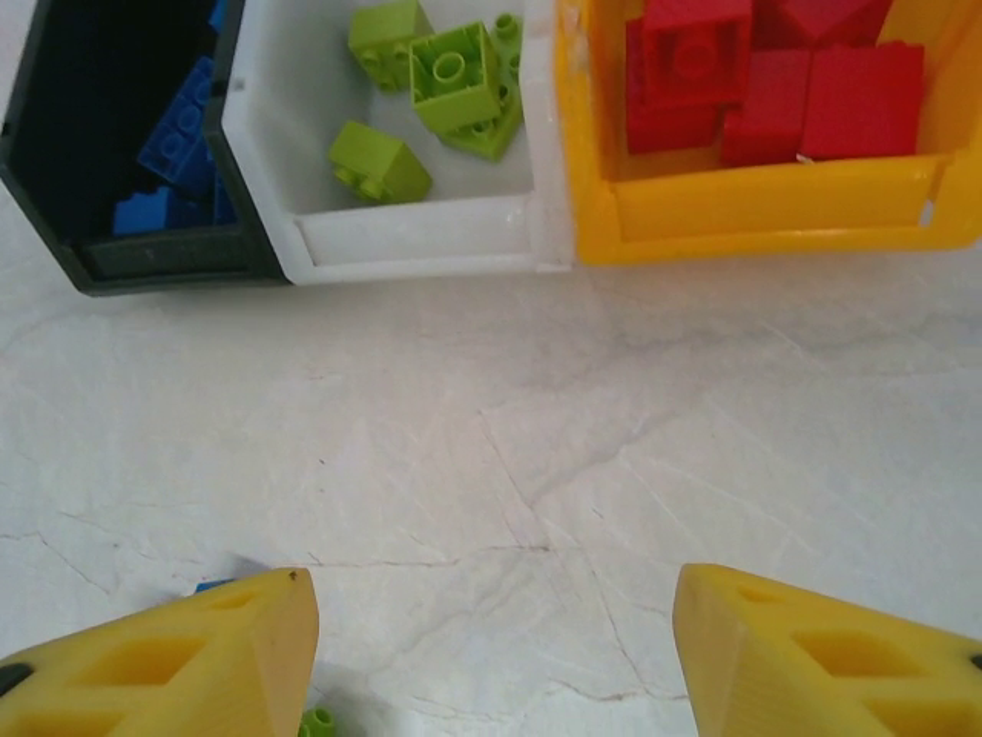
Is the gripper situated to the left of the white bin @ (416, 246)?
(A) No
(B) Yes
A
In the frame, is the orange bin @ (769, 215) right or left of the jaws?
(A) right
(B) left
A
